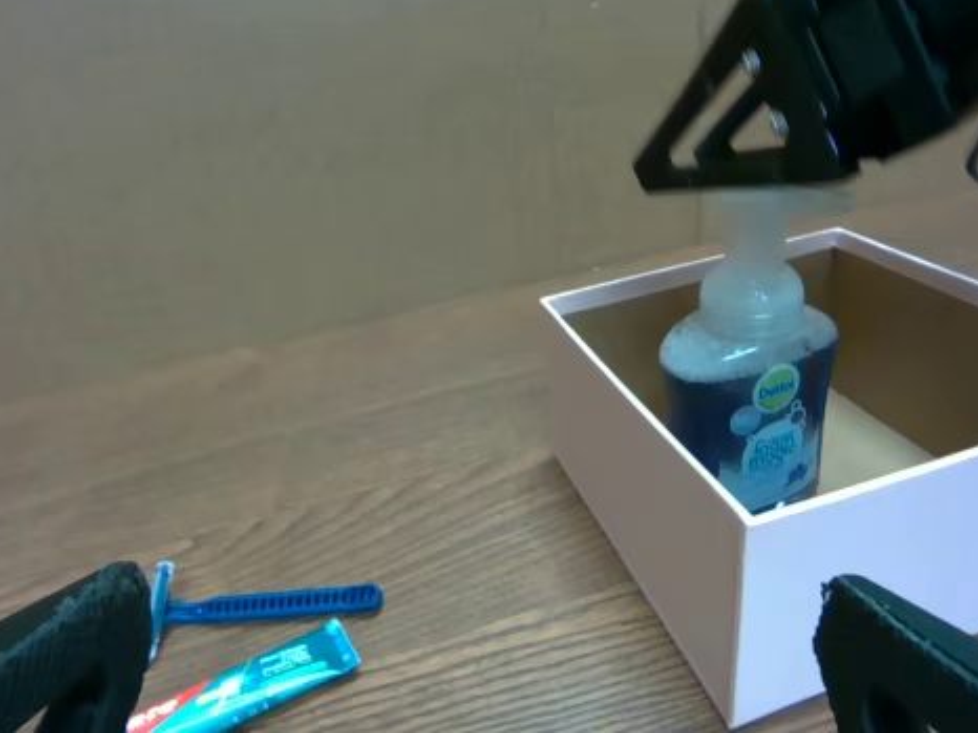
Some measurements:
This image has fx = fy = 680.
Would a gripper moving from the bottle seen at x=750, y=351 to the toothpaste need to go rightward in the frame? No.
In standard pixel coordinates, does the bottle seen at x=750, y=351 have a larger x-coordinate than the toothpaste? Yes.
